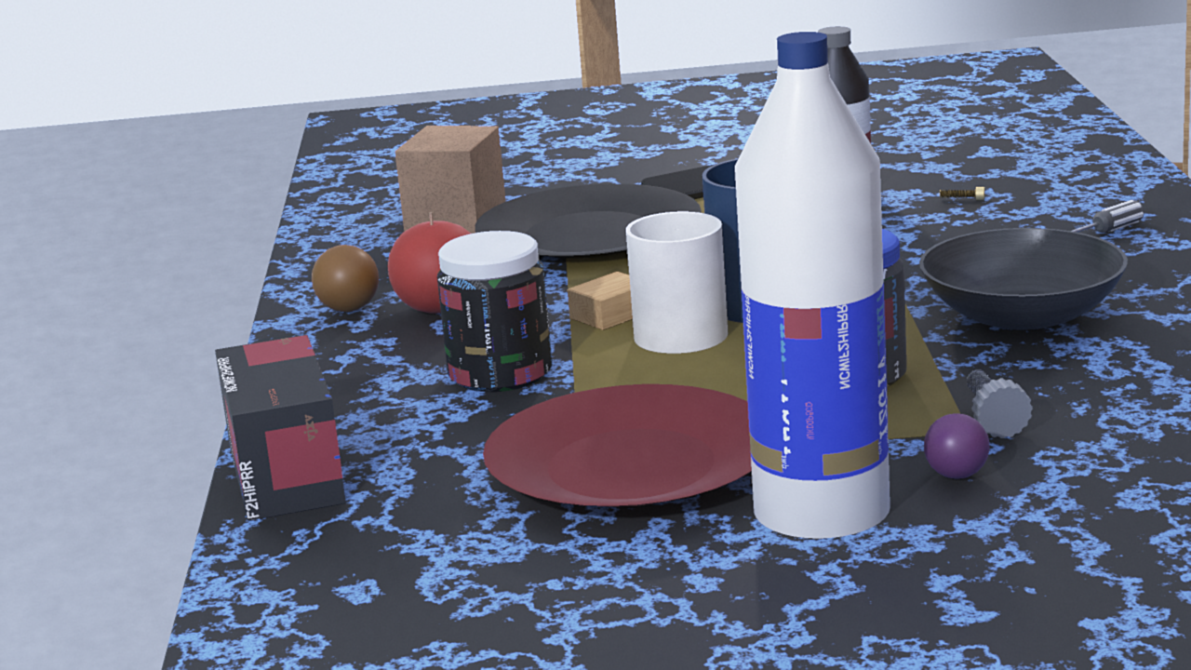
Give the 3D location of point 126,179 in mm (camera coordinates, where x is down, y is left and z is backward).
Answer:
(-417, 1256, -5563)

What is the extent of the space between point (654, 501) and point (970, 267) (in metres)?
0.47

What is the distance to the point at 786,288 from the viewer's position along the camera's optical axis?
1.25m

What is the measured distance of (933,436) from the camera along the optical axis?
4.464 feet

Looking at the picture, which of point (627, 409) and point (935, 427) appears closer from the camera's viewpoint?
point (935, 427)

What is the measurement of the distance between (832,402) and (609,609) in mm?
186

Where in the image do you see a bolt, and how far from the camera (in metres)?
(998, 405), 1.419 metres

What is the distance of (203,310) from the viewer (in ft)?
14.88

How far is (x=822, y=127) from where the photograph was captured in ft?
4.04

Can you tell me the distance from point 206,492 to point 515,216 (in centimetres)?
184.6

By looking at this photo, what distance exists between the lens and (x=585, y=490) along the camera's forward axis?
1.39m

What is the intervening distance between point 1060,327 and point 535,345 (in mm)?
408

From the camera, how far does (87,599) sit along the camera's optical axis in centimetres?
329.8

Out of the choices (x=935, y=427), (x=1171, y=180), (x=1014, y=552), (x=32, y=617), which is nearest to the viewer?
(x=1014, y=552)

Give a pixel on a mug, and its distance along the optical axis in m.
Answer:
(677,282), 1.599 m

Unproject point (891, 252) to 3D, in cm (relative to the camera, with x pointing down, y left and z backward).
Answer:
(-5.9, -21.2, -149.0)

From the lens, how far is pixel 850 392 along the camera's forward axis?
1.28 metres

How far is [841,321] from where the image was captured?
1.26 metres

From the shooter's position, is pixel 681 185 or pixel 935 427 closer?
pixel 935 427
